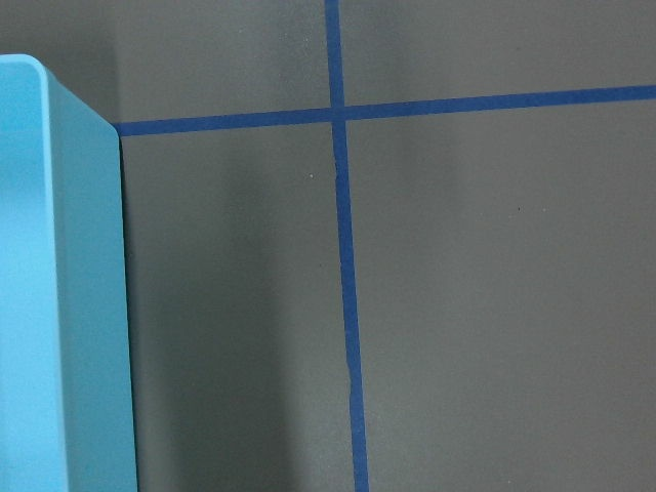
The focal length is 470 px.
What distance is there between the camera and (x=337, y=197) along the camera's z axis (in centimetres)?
35.4

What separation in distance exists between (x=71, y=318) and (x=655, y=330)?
1.295ft

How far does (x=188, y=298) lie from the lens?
355mm

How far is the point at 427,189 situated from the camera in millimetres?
353

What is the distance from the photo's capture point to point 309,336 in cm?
35.3

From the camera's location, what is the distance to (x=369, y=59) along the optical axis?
35.5 cm

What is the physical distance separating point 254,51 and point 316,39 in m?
0.047

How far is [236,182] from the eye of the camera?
35.6cm

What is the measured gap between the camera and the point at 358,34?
0.355 m

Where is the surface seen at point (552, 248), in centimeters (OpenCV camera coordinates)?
(16.7, 0.3, 35.0)

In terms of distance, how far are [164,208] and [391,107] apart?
187mm

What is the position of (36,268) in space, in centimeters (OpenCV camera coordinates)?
(-21.9, 1.8, 35.5)

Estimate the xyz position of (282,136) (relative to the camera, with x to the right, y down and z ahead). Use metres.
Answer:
(-0.034, -0.081, 0.355)

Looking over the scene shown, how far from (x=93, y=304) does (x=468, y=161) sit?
27.6cm

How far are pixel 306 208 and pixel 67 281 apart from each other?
166mm

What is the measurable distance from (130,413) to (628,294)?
1.232 feet

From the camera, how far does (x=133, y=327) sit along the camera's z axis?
0.356 meters

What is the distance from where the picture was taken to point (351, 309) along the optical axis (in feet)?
1.157
